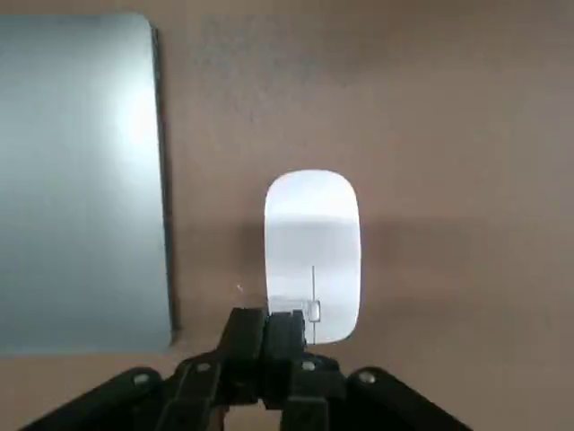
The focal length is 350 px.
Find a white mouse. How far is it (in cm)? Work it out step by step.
Position in the image: (313, 235)
Endpoints: (312, 170), (312, 343)
Apparent size = 343 - 170 = 173 px
Physical size: about 11.0 cm
Depth = focal length * physical size / apparent size = 350 * 11.0 / 173 = 22.3 cm
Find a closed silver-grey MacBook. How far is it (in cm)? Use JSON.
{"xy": [82, 180], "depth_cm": 21.6}
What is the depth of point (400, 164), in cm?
22.1
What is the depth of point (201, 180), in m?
0.223
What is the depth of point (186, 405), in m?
0.080
